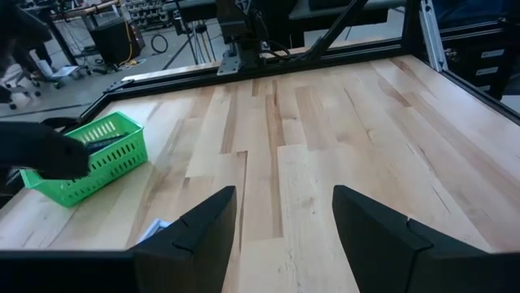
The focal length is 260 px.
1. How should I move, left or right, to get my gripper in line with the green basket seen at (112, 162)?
left
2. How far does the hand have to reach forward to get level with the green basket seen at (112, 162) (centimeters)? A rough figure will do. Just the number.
24
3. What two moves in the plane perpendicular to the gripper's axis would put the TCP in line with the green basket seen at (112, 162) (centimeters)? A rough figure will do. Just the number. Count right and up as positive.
-22, -9
